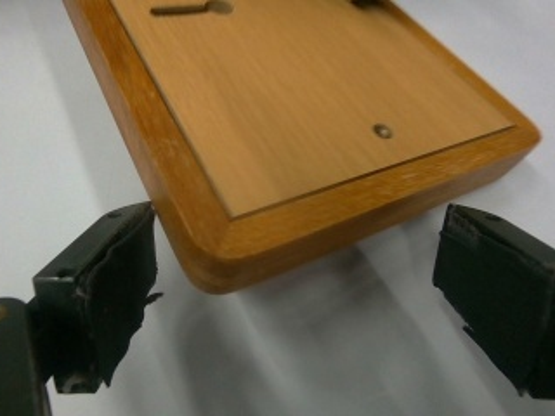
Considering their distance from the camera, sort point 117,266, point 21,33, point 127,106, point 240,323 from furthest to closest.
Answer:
point 21,33
point 240,323
point 127,106
point 117,266

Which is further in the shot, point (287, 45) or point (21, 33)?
point (21, 33)

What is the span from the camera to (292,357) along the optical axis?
0.357ft

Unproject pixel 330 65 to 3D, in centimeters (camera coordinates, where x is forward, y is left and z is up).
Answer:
(13.5, -1.9, 5.1)

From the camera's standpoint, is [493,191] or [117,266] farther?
[493,191]

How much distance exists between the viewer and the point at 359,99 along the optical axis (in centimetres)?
11.5

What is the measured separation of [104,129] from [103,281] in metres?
0.102

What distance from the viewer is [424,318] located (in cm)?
11.6

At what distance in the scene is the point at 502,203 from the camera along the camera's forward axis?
13.6 centimetres

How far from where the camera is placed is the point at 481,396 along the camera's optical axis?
0.106m

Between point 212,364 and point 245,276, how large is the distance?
0.032 m

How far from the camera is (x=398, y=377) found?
10.7 centimetres

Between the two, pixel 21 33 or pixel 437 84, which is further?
pixel 21 33

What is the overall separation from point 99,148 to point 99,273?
9.5cm

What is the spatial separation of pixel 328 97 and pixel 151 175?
0.066m

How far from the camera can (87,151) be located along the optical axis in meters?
0.142

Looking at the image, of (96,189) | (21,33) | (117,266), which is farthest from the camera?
(21,33)

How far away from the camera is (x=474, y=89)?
0.458 feet

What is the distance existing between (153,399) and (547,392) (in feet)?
0.298

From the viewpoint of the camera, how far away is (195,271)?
8.8cm

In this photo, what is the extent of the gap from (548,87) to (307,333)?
0.481 feet

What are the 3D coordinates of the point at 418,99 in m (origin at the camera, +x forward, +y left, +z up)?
(0.126, -0.046, 0.036)

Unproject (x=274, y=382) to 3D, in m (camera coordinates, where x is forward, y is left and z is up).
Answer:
(0.105, 0.001, -0.049)
